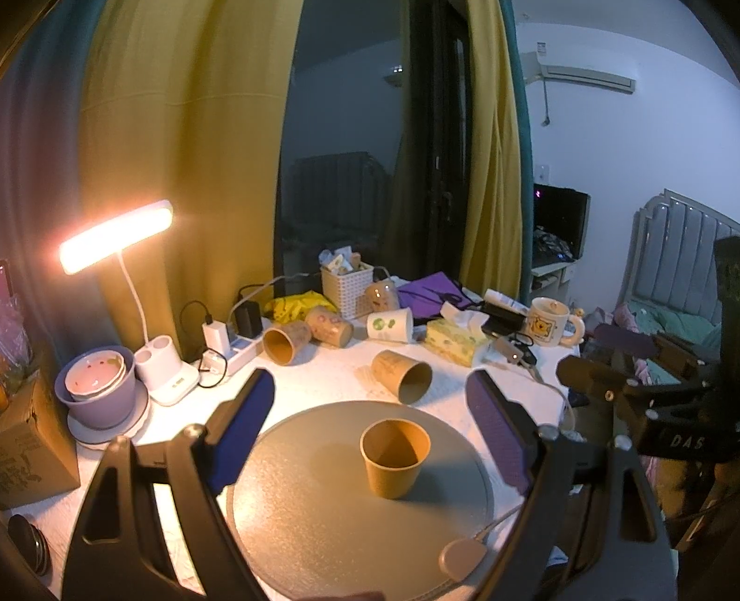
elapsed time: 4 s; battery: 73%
Question: Say the depth of the brown paper cup seen at <394, 457>.
Answer: 0.307 metres

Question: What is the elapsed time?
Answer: The elapsed time is 4 s.

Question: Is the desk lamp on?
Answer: Yes, the desk lamp is lit.

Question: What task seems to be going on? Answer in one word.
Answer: Grasping

Question: Please tell me the depth of the round grey mat seen at <322, 533> as seen from the camera.
Answer: 0.223 metres

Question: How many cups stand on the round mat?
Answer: There is one cup on the round mat.

